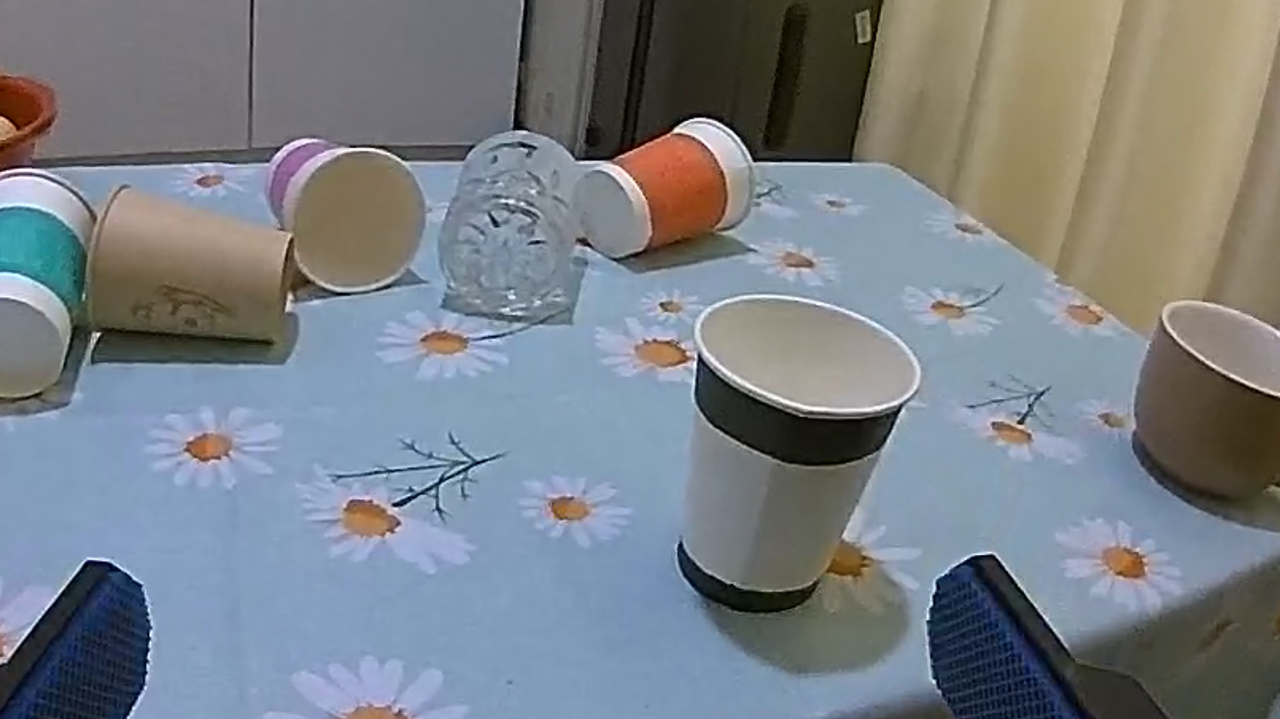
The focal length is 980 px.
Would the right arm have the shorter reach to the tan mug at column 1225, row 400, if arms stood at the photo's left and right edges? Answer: yes
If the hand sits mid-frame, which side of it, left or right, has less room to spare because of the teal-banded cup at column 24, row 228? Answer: left
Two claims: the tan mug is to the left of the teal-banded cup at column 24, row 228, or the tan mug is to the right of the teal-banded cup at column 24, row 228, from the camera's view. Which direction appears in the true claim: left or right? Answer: right
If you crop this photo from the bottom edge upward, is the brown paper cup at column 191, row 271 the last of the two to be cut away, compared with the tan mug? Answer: yes
